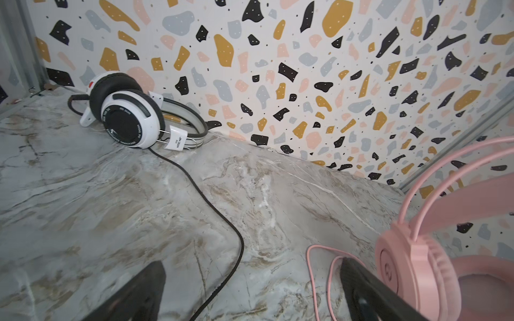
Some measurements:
- When the pink headset is pulled away from the earcup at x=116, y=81, which side of the pink headset goes first, right or left?
- Right
- Is a leftward sweep from the image centre the one that risks meeting the white-and-black headphones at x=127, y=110?
- Yes
- If the white-and-black headphones were slid left in the camera's view with the gripper held still, would the two get closer?
- No
- If a cursor moved straight across the picture from left to right, would it pass the earcup before the pink headset?
- Yes
- Sliding a ruler held flat across the picture from its bottom edge upward, which of the earcup or the pink headset does the ruler reach first?
- The pink headset
